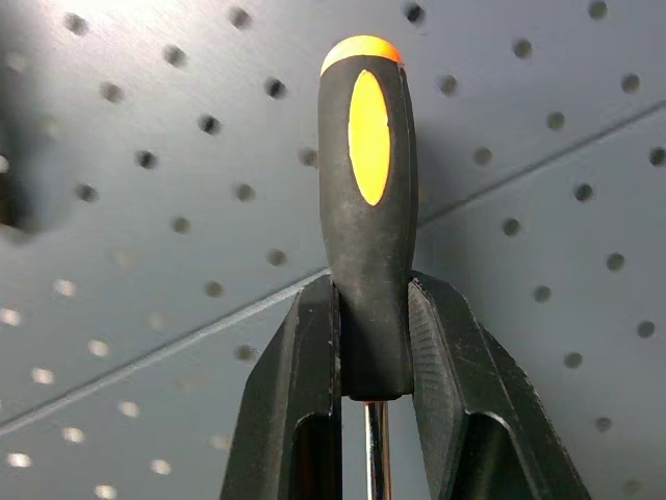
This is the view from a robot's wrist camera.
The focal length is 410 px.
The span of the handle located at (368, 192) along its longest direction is 3.2 inches.
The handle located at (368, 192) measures 0.8 inches across.
